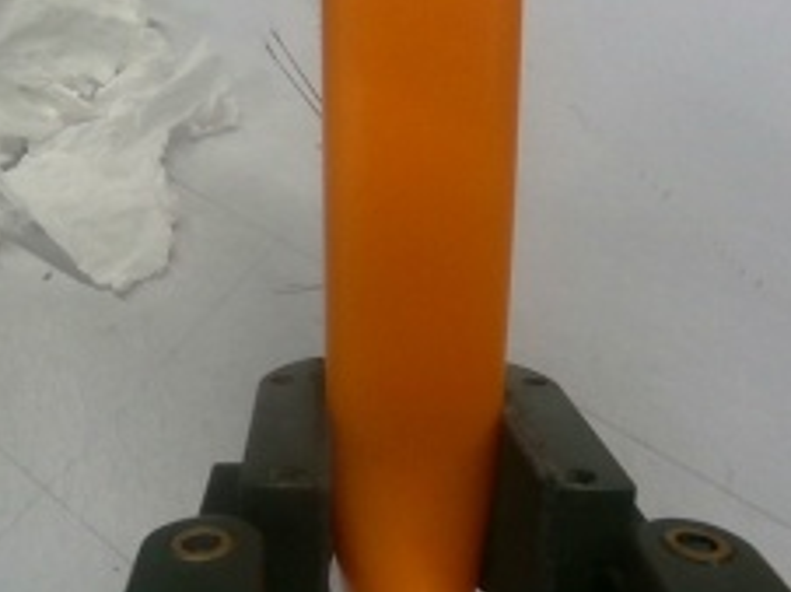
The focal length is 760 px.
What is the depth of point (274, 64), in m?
0.25
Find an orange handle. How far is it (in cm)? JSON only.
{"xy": [421, 15], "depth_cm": 7.8}
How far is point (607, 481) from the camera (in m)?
0.08
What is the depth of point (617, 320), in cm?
19.0
